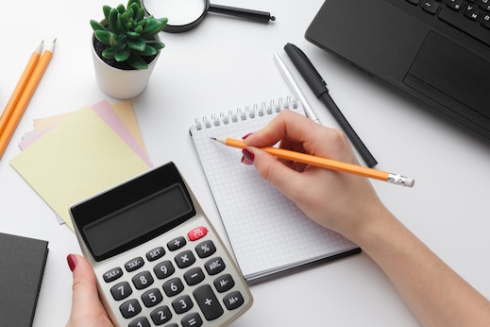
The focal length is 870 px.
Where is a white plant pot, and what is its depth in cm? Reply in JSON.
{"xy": [120, 77], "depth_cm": 81.5}
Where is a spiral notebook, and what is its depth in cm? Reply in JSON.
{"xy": [259, 202], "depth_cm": 84.4}
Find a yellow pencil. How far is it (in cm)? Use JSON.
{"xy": [326, 163], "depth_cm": 79.8}
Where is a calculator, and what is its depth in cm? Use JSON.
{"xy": [159, 265], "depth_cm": 76.8}
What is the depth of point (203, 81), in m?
0.877
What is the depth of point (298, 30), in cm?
90.7
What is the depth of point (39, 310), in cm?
79.3
